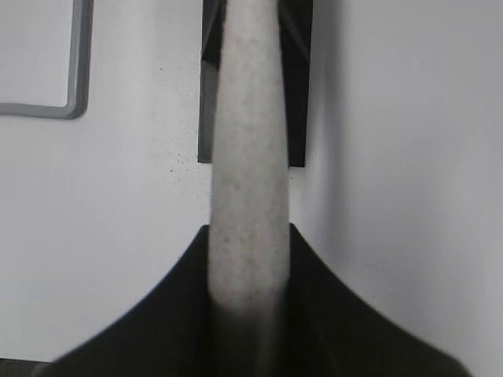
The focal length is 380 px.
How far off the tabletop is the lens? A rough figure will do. The camera is at 283 mm.
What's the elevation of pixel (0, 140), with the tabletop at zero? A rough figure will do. Its height is 0 mm.
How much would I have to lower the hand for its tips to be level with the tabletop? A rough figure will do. The tips are 163 mm up.
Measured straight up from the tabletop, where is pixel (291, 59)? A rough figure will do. Its height is 16 mm.
